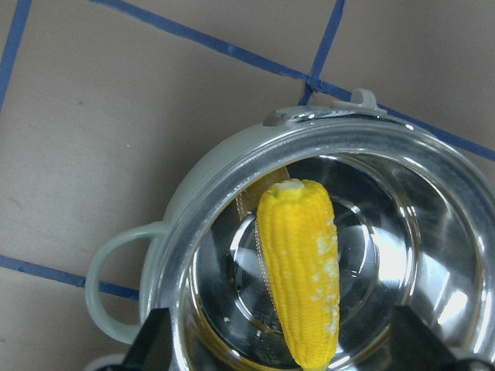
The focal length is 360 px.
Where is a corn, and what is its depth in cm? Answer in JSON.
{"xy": [296, 228], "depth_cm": 23.9}
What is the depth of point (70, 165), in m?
0.309
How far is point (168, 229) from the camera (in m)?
0.200
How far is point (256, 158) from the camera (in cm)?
19.7
